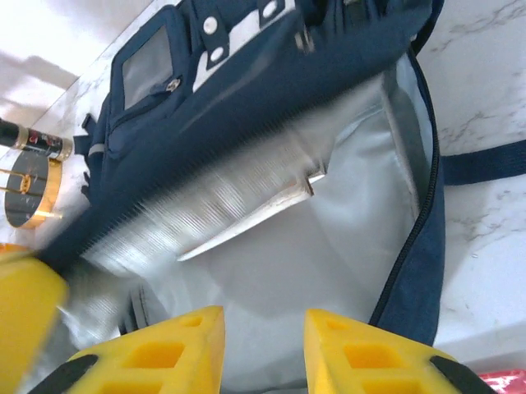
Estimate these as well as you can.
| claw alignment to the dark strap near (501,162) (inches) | right: 6.5 / up: 0.1 |
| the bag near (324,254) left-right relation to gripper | right |
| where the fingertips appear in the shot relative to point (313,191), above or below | below |
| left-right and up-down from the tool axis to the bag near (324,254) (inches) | right: 2.0 / down: 3.5 |
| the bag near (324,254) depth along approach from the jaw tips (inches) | 6.5 |
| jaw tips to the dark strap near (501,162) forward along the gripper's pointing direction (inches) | 5.8 |
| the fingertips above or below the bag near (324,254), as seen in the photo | below |
